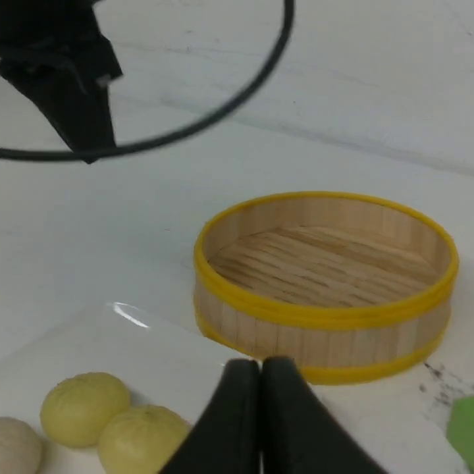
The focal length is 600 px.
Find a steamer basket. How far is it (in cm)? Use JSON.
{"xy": [326, 265], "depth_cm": 54.8}
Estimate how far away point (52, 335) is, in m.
0.49
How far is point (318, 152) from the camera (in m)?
0.91
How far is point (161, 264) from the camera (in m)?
0.60
